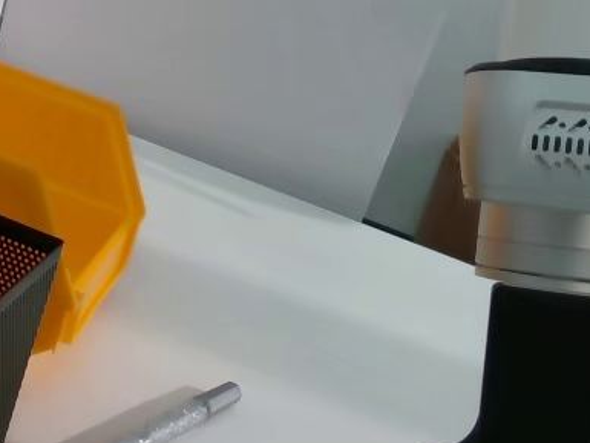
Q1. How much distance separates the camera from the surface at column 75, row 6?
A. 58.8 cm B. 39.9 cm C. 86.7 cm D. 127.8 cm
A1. C. 86.7 cm

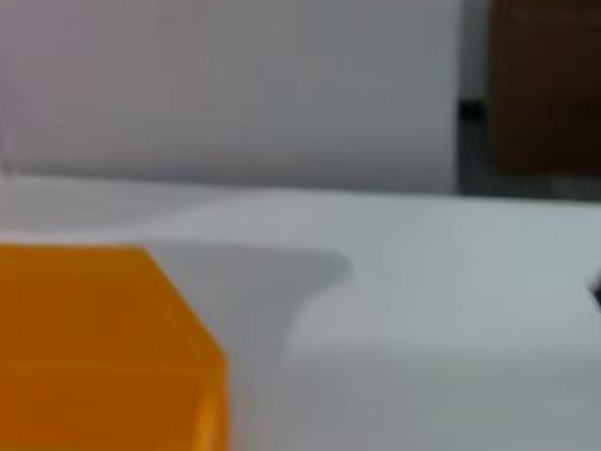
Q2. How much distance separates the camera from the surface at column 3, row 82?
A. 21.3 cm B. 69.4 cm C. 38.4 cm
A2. B. 69.4 cm

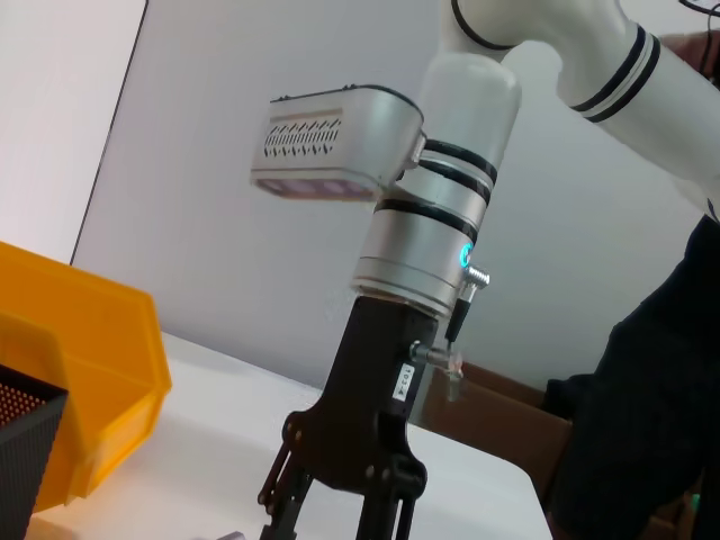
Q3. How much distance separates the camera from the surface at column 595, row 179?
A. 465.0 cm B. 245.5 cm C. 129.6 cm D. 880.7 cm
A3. B. 245.5 cm

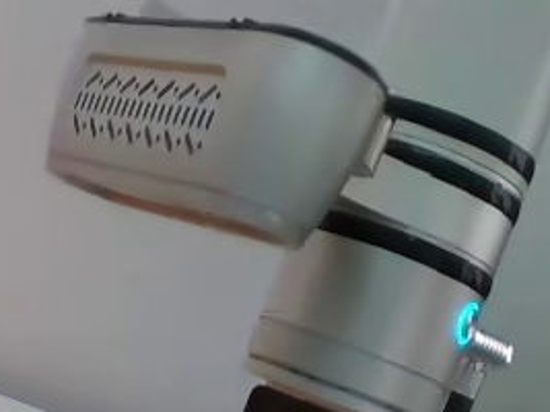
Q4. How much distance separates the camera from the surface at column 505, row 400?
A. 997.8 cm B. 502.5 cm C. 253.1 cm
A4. C. 253.1 cm

